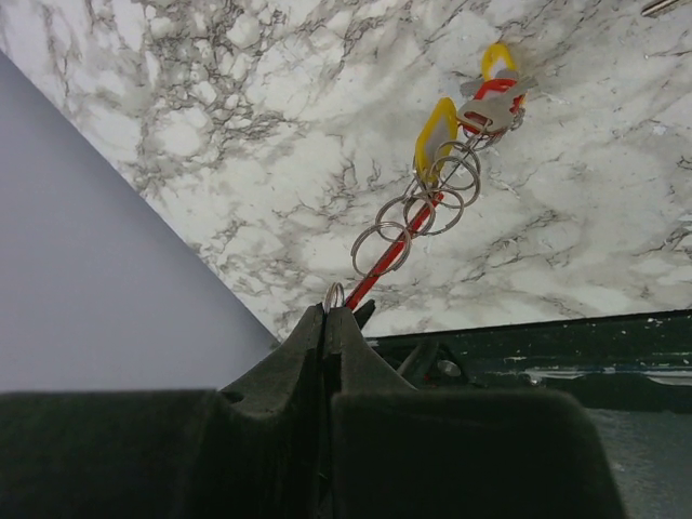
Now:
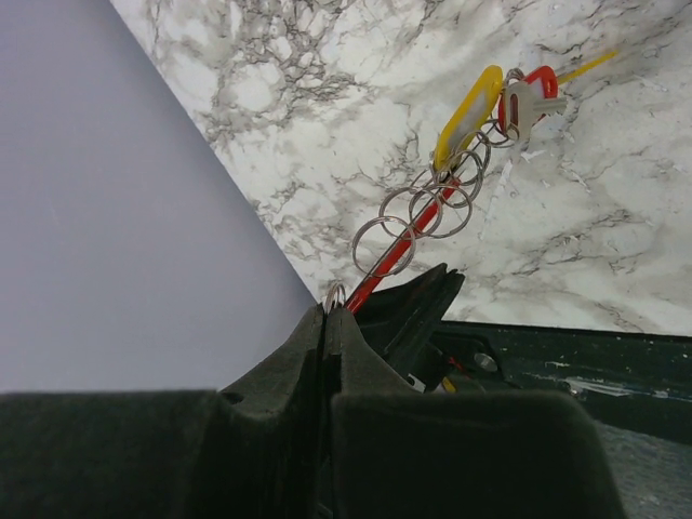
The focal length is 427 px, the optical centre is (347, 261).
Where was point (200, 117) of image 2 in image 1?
[125, 167]
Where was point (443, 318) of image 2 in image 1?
[403, 332]
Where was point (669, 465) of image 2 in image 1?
[626, 432]
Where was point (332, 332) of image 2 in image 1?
on the gripper
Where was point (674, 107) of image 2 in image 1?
[578, 117]
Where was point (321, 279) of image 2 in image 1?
[275, 313]
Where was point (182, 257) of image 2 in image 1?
[125, 314]
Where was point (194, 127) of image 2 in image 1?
[119, 177]
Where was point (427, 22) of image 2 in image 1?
[348, 58]
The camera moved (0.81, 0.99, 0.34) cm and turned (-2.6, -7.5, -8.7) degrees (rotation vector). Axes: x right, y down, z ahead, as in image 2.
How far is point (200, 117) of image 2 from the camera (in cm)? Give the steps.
Same point in image 1: (125, 167)
Lens distortion: small
Corrected for the turn = (125, 167) rotated by (2.6, 7.5, 8.7) degrees = (207, 125)
Disparity in y = 125 − 117 = 8 px, too small to triangulate
Depth ≈ 63.1 cm
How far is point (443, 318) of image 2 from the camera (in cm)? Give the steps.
Same point in image 1: (403, 332)
Lens distortion: small
Corrected for the turn = (403, 332) rotated by (2.6, 7.5, 8.7) degrees = (450, 326)
Disparity in y = 326 − 318 = 8 px, too small to triangulate
Depth ≈ 52.9 cm
